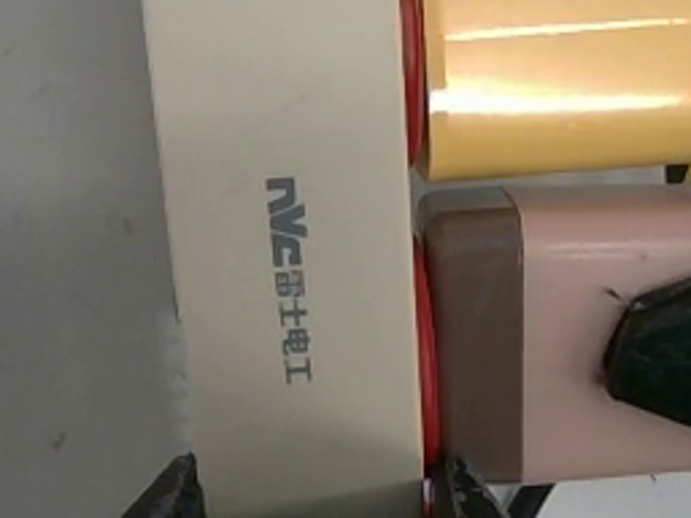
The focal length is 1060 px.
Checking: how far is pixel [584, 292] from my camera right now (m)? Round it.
About 0.14 metres
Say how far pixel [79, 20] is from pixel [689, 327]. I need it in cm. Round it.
About 11 centimetres
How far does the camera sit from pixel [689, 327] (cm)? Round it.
About 14 centimetres
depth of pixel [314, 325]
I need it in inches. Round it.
About 5 inches
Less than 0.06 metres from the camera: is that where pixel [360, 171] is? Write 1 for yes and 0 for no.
0
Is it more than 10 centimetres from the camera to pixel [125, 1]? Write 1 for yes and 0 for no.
1
